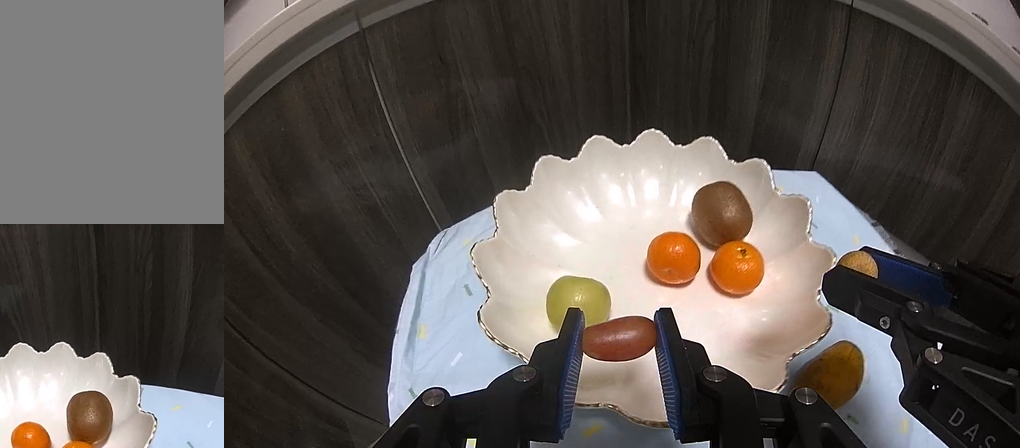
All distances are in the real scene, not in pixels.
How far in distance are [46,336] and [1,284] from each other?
0.173m

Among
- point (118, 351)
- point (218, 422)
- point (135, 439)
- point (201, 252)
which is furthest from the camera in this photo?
point (118, 351)

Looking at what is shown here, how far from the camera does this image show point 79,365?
0.335 m

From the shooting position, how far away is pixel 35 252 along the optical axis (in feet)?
1.641

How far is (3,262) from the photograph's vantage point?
1.517 feet

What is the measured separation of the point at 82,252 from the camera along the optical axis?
575 mm

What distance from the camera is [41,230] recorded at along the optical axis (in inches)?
19.32

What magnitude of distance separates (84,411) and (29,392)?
115mm

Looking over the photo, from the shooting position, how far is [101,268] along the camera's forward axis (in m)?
0.599

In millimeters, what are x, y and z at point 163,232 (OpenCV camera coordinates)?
(102, -190, 422)

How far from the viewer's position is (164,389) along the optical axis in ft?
1.266

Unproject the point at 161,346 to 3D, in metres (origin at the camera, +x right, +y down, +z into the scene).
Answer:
(0.103, 0.017, 0.515)

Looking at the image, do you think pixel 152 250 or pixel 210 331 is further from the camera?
pixel 152 250

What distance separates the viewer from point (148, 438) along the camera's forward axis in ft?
0.714

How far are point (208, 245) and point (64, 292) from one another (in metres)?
0.346

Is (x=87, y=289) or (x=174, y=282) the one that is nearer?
(x=174, y=282)

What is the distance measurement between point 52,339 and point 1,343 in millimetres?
130

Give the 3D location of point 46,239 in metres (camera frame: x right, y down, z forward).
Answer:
(-0.123, -0.216, 0.506)

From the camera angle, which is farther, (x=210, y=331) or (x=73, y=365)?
(x=210, y=331)

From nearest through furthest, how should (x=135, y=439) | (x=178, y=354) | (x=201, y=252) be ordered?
(x=135, y=439) < (x=201, y=252) < (x=178, y=354)

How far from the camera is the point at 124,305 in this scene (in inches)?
22.61

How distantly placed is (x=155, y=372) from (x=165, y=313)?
0.142 metres

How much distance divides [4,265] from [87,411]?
1.184ft
